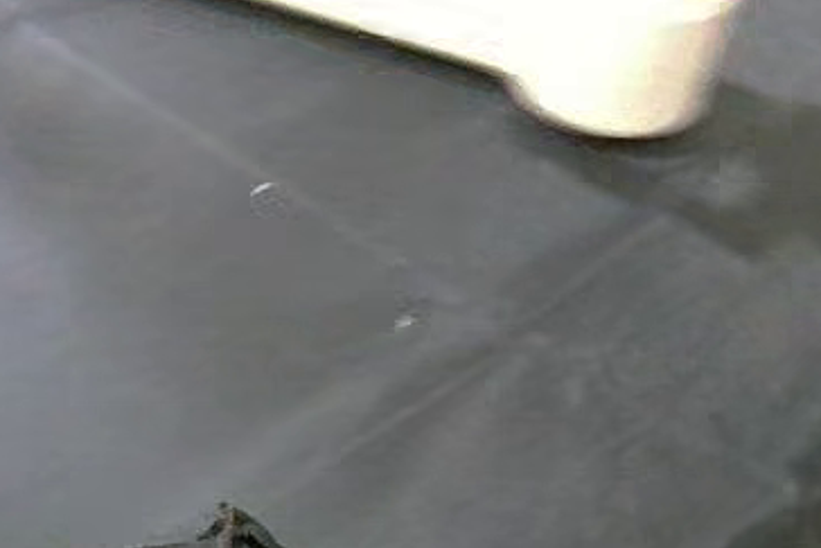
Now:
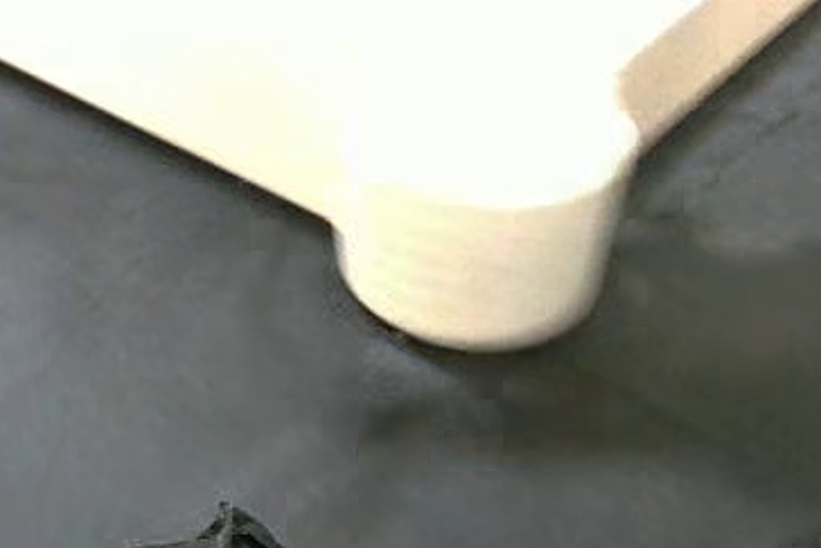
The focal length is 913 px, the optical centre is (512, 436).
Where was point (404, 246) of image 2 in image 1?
moved
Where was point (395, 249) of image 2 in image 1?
moved
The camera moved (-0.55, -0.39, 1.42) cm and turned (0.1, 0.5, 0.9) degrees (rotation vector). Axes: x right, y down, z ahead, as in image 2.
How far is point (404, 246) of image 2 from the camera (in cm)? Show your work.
In image 1: it moved, so can't triangulate
Depth ≈ 18.7 cm
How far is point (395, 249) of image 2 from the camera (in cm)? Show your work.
In image 1: it moved, so can't triangulate
Depth ≈ 18.8 cm
